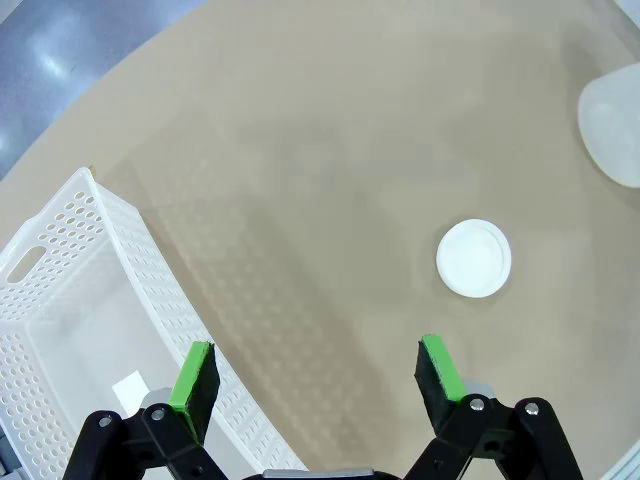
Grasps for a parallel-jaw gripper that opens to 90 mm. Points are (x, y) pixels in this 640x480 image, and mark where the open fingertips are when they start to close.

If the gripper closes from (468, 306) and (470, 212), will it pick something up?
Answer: Yes

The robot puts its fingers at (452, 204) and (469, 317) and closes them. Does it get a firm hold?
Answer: Yes

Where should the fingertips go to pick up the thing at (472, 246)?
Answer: [[456, 209], [485, 311]]

